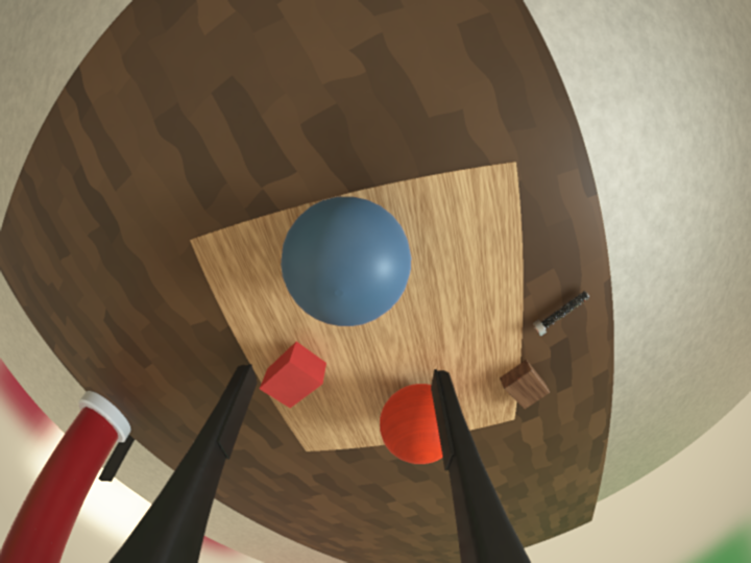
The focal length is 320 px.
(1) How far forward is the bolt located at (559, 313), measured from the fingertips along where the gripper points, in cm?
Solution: about 10.8 cm
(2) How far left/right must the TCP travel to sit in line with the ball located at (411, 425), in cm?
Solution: 3.7 cm right
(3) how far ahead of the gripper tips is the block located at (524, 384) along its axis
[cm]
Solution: about 10.0 cm
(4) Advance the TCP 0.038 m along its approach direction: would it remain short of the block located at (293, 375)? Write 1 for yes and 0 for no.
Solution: 1
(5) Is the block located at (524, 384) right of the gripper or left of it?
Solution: right
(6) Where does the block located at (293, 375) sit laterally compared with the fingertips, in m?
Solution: 0.050 m left
